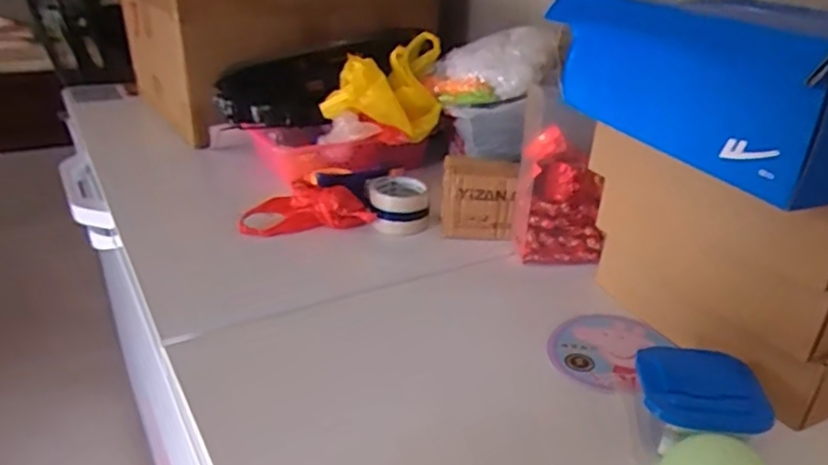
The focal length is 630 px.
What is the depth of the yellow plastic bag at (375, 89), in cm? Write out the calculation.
Endpoints: (319, 106), (441, 106)
Physical size ≈ 20.5 cm
Size in pixels = 441 − 319 = 122 px
Distance from the camera = focal length × physical size / size in pixels = 630 × 20.5 / 122 = 105.9 cm
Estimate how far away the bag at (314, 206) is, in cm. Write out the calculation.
Endpoints: (237, 229), (374, 215)
Physical size ≈ 20.1 cm
Size in pixels = √((374 − 237)² + (229 − 215)²) = 138 px
Distance from the camera = focal length × physical size / size in pixels = 630 × 20.1 / 138 = 91.8 cm
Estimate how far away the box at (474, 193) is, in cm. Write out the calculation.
Endpoints: (479, 159), (479, 239)
Physical size ≈ 12.1 cm
Size in pixels = 239 − 159 = 80 px
Distance from the camera = focal length × physical size / size in pixels = 630 × 12.1 / 80 = 95.3 cm
